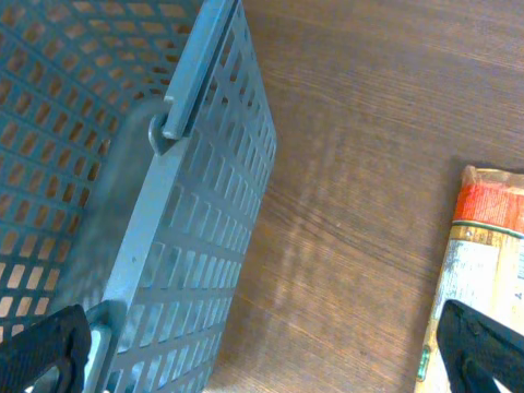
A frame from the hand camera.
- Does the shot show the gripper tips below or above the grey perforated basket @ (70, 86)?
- The gripper tips appear below the grey perforated basket @ (70, 86) in the shot.
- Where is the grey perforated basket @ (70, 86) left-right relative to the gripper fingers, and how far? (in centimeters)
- For the grey perforated basket @ (70, 86): 22 cm left.
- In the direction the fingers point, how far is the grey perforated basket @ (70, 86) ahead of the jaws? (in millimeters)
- Roughly 337 mm.
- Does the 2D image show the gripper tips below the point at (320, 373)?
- No.
